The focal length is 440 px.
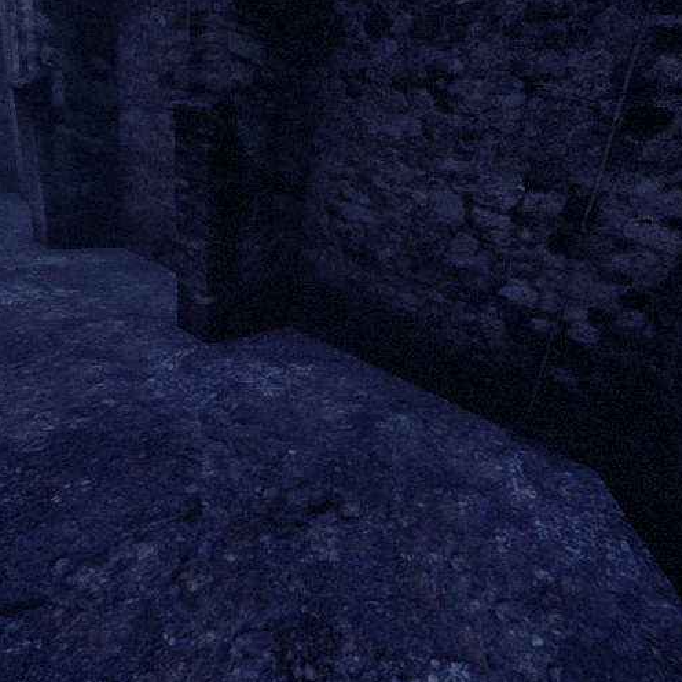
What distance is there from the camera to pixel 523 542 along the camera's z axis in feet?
9.01

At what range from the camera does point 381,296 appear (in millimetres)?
4698

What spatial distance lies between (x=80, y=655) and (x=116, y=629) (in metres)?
0.15

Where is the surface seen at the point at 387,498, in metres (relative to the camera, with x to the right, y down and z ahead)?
(0.32, 1.08, 2.97)

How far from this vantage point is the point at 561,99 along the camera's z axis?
3261mm

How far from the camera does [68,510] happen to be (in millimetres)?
2561

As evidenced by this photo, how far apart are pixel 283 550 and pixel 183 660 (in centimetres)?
70

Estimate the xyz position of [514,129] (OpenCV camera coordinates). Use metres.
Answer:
(1.43, -1.71, 3.52)

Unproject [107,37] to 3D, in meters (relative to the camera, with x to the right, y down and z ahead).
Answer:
(-3.47, -4.55, 6.94)

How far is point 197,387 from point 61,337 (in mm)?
1624

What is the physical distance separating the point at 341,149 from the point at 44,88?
490cm

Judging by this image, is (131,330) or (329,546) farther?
(131,330)

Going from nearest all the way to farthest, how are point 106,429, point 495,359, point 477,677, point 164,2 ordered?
point 477,677 → point 106,429 → point 495,359 → point 164,2

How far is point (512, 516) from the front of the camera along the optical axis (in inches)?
116

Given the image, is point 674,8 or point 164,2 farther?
point 164,2

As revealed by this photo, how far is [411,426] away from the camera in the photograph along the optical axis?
152 inches

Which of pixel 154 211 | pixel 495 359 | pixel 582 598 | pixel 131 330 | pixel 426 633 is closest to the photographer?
pixel 426 633

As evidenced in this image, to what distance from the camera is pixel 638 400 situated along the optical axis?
10.5 feet

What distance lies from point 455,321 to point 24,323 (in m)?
4.35

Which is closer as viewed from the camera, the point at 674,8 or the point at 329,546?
the point at 329,546

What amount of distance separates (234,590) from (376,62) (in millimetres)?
4462

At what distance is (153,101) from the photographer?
6.67 meters

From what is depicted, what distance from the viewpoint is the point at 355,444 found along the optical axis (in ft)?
11.5
